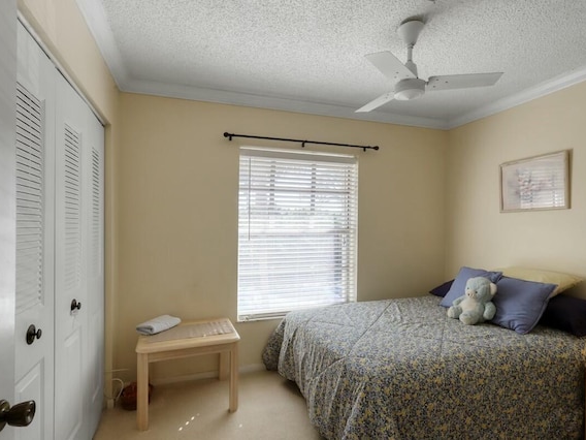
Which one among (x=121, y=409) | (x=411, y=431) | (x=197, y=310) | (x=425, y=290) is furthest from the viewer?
(x=425, y=290)

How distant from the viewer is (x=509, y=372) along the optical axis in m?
1.84

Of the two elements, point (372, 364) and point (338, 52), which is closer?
point (372, 364)

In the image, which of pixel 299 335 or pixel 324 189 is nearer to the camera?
pixel 299 335

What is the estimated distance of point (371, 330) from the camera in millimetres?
2259

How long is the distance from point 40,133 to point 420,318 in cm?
271

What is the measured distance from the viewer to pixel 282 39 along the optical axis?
6.77ft

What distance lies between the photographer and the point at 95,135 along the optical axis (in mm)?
2048

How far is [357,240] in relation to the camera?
3.34m

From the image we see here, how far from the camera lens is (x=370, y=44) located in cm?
213

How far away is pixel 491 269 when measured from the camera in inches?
127

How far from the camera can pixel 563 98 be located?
8.71 ft

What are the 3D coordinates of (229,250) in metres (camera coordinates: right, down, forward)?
(-0.60, 0.29, 2.88)

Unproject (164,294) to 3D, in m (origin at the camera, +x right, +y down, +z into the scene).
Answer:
(-1.13, 0.66, 2.68)

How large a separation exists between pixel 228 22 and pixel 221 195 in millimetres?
1411

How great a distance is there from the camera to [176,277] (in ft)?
8.93

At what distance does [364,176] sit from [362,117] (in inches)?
24.9

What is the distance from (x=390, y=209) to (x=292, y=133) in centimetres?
139

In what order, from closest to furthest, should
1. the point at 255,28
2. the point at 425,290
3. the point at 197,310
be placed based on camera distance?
the point at 255,28, the point at 197,310, the point at 425,290

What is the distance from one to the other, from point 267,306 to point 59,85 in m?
2.35

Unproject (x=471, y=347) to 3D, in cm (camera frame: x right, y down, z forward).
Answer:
(110, 79, 194)

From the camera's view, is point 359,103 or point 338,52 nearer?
point 338,52

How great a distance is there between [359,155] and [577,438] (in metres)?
2.71
